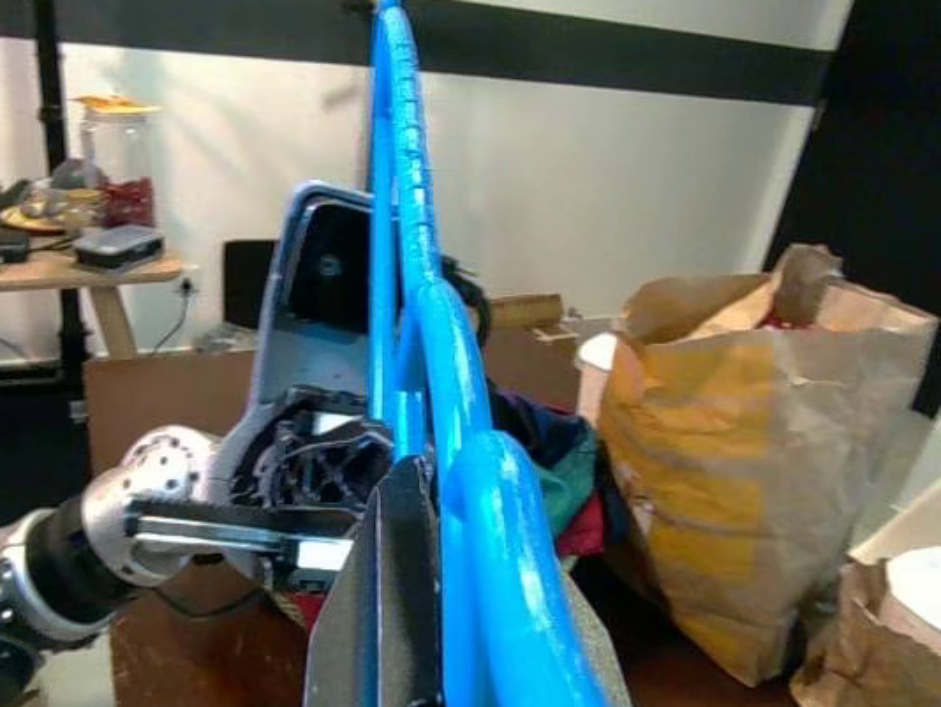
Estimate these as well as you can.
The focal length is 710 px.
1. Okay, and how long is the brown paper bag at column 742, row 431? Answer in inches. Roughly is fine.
It's about 12in long.
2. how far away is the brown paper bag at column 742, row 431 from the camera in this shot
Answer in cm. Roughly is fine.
About 45cm.
